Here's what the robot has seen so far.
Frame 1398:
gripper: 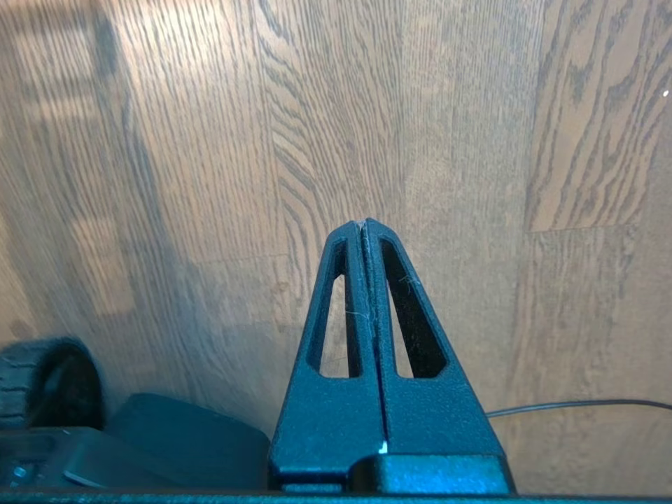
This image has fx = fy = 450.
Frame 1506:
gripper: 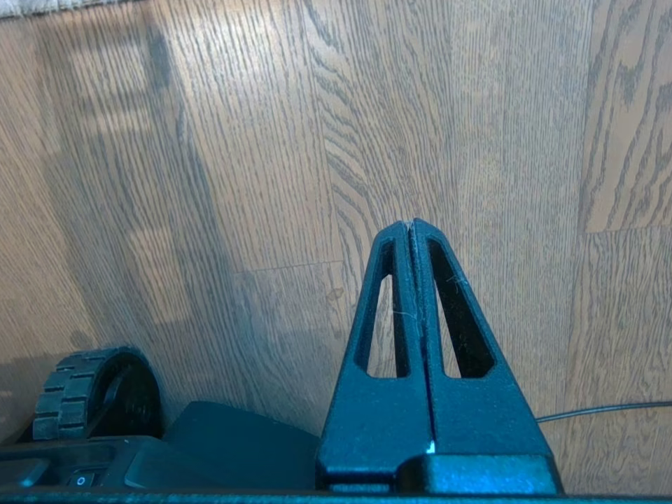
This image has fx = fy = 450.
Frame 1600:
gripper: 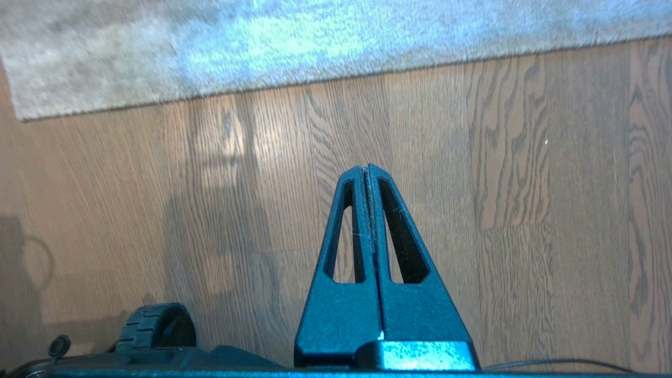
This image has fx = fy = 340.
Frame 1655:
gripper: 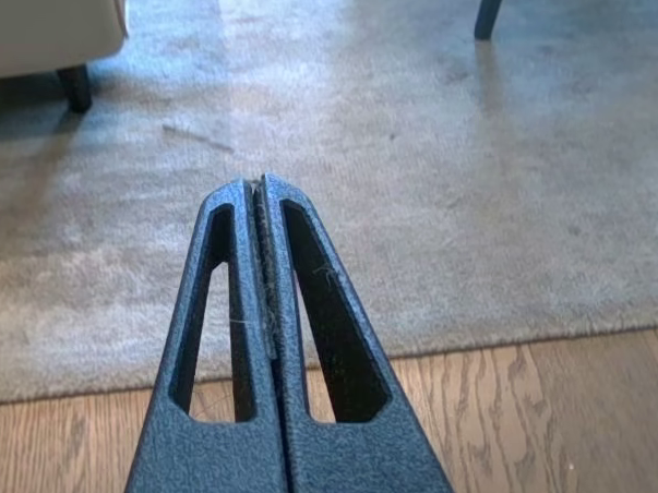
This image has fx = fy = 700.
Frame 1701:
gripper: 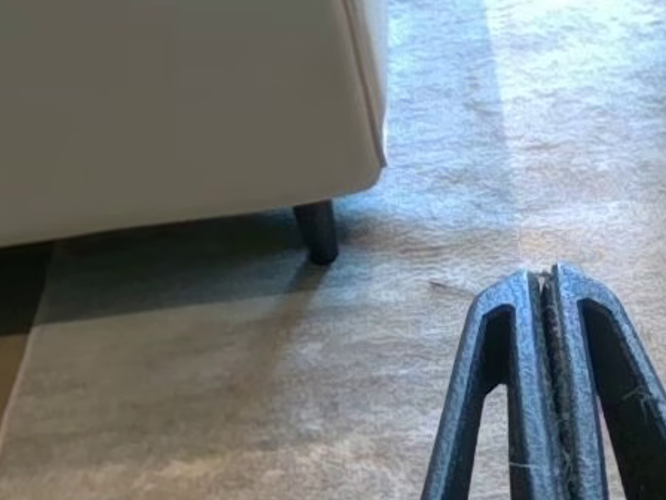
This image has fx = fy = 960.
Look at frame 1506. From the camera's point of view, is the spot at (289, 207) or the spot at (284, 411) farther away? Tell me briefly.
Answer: The spot at (284, 411) sits farther back.
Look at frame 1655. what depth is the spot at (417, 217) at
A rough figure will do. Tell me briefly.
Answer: The camera is 0.93 metres from the spot at (417, 217).
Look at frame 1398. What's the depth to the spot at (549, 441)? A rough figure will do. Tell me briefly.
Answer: It's 0.61 metres away.
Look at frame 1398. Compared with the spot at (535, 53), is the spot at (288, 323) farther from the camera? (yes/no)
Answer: yes
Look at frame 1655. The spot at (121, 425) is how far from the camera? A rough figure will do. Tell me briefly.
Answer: Maybe 0.76 metres.
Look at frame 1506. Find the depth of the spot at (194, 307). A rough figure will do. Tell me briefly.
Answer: About 0.53 metres from the camera.
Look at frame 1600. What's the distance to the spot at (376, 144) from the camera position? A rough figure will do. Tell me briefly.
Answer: I'd estimate 0.55 metres.
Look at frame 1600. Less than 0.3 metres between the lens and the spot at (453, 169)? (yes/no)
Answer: no
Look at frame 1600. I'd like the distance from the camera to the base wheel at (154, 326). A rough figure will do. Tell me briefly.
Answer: Roughly 0.50 metres.
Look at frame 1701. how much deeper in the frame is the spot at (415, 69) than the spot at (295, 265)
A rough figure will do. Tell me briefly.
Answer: 0.24 metres farther.
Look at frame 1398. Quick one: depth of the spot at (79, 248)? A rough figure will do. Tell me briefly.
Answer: Maybe 0.48 metres.
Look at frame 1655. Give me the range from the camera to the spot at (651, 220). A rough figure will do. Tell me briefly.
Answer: I'd estimate 0.94 metres.
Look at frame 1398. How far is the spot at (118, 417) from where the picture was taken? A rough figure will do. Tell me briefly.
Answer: I'd estimate 0.48 metres.
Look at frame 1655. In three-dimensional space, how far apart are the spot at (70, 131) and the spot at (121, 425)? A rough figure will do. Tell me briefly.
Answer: Approximately 0.46 metres.
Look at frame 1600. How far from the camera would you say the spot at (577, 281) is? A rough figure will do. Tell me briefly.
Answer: 0.57 metres from the camera.
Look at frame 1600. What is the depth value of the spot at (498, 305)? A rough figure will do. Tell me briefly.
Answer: Looks like 0.57 metres.
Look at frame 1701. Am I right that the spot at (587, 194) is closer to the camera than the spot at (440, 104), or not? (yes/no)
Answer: yes
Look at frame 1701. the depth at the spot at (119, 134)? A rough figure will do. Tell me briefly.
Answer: Approximately 0.94 metres.
